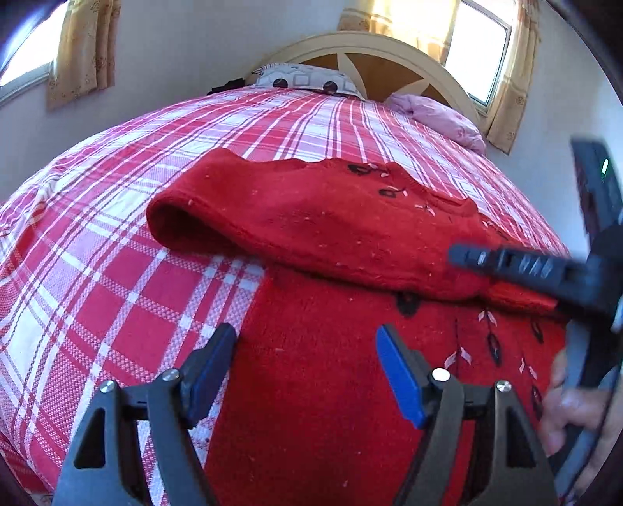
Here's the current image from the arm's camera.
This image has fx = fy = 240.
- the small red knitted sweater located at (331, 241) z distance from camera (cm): 16
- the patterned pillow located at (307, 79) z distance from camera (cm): 97
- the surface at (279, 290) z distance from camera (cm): 13
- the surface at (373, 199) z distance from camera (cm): 21
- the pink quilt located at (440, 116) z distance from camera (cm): 94
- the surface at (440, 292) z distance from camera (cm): 15
